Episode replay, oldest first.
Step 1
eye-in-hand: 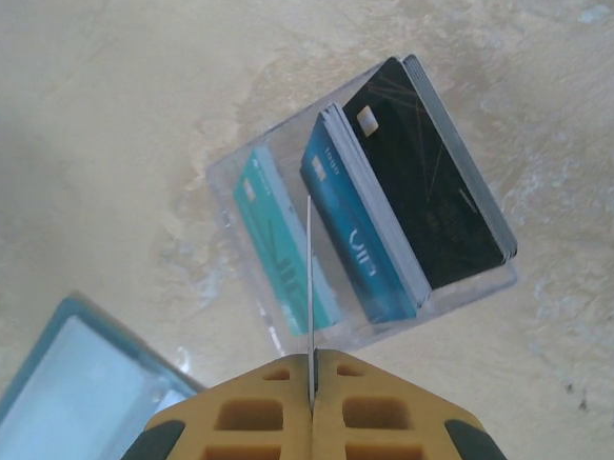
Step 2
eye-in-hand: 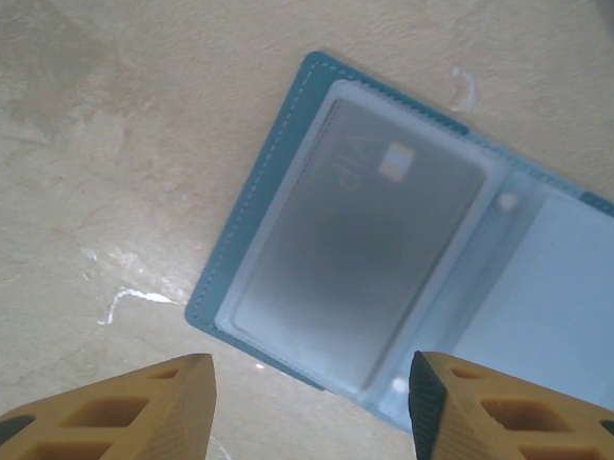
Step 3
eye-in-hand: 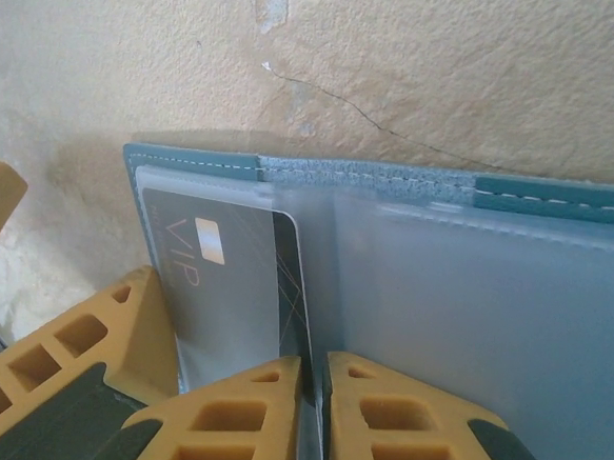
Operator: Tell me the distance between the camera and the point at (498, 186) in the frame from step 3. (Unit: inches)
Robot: 2.4 in.
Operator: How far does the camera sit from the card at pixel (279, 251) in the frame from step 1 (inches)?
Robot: 7.8 in.
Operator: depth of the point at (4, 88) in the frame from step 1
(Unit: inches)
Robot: 10.9 in.
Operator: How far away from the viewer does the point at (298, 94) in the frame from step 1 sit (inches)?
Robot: 9.5 in.
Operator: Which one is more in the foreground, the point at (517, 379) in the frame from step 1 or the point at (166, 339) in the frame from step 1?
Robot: The point at (517, 379) in the frame from step 1.
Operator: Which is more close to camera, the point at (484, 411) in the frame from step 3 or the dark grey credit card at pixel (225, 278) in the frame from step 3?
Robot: The point at (484, 411) in the frame from step 3.
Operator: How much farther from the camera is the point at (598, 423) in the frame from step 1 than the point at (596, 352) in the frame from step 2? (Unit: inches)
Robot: 2.1 in.
